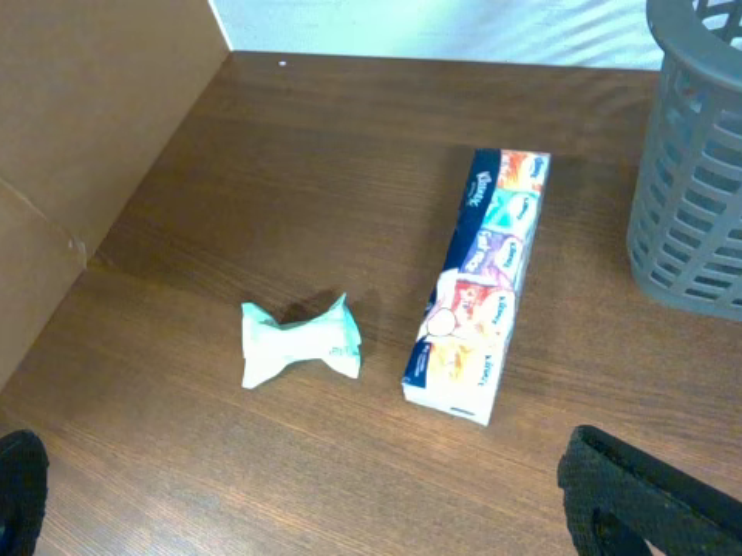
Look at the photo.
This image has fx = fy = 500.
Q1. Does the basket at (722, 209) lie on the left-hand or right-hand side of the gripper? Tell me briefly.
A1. Right, judging by the image.

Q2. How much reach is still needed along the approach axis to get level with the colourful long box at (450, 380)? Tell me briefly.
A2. 257mm from the fingertips.

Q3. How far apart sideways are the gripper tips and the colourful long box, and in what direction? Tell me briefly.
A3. 105mm to the right, more or less.

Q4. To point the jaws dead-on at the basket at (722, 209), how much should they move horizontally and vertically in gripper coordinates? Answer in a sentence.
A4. The in-plane displacement from the gripper axis to the basket at (722, 209) amounts to 245mm to the right and 22mm down.

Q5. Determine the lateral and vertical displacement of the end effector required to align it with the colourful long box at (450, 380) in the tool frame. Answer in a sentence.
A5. Move the gripper 105mm to the right and 179mm down.

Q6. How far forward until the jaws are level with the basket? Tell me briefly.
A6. 220mm.

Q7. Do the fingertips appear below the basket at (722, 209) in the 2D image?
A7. Yes.

